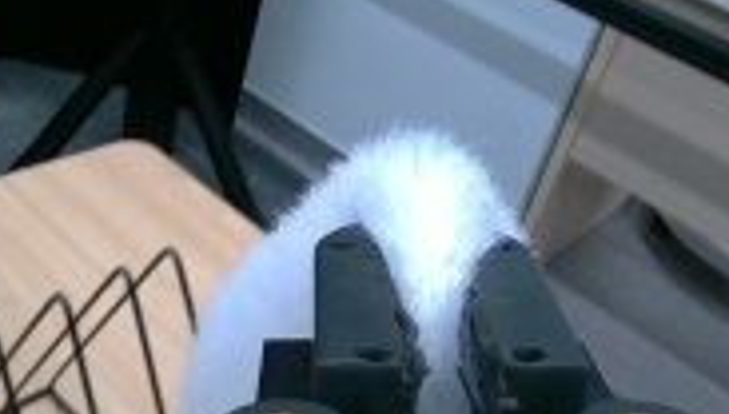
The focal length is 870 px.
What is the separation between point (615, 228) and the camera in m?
2.033

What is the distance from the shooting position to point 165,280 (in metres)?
0.632

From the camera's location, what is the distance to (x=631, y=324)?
68.72 inches

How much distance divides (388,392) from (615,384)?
1.600 metres

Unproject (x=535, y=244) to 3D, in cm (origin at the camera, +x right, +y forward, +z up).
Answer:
(34.1, 173.6, -7.7)

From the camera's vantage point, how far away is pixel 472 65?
5.312 ft

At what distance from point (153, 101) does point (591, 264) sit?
986mm

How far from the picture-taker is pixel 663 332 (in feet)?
5.728

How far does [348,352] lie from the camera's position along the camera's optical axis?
0.083m

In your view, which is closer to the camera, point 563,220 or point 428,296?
point 428,296

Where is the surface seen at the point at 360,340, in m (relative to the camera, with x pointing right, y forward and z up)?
(0.000, 0.085, -0.013)

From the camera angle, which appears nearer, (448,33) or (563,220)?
(448,33)

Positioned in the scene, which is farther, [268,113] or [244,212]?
[268,113]

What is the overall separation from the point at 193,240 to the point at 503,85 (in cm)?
101.9

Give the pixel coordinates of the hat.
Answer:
[404, 185]

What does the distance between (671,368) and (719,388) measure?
3.73 inches

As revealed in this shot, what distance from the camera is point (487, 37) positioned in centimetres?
157.9

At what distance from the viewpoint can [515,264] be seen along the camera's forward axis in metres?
0.110
